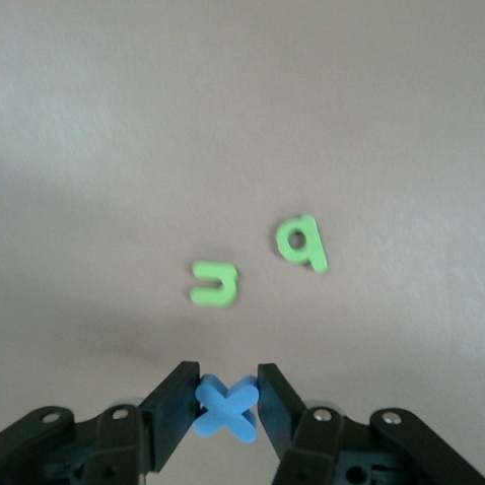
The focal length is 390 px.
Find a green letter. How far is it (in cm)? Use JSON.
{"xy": [312, 254], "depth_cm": 21.8}
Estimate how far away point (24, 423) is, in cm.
10.8
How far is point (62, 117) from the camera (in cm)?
21.3
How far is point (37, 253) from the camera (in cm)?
21.5
